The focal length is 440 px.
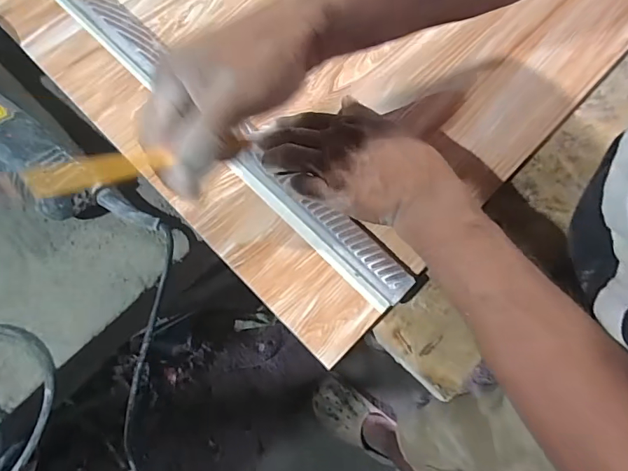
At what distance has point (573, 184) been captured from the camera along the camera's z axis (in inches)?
16.75

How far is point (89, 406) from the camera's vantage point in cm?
112.2

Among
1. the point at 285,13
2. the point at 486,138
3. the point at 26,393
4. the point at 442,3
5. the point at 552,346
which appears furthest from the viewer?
the point at 486,138

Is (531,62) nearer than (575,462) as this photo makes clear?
No

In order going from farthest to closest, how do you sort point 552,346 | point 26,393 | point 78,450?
point 78,450 → point 26,393 → point 552,346

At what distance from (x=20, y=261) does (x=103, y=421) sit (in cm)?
92.5

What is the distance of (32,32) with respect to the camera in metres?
0.428

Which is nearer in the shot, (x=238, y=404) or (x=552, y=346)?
(x=552, y=346)

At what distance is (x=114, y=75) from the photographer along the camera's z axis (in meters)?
0.417

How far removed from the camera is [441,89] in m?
0.438

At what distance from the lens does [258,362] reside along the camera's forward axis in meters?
1.193

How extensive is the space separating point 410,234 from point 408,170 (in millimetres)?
49

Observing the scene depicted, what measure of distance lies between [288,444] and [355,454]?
0.170 m

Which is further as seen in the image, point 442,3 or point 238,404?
point 238,404

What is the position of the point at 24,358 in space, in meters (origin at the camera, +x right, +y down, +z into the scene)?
(-0.242, 0.103, 0.356)

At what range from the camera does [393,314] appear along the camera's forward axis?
370 mm

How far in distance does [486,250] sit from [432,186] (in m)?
0.061

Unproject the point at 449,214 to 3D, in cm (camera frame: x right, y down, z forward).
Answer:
(9.5, -1.6, 31.9)

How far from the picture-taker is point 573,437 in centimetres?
25.5

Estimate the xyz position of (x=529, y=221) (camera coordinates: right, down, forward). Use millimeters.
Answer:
(189, -13, 403)

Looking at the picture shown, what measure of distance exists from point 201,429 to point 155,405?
13.5 centimetres

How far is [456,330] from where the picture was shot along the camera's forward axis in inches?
14.52

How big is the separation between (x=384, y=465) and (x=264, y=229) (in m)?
0.986
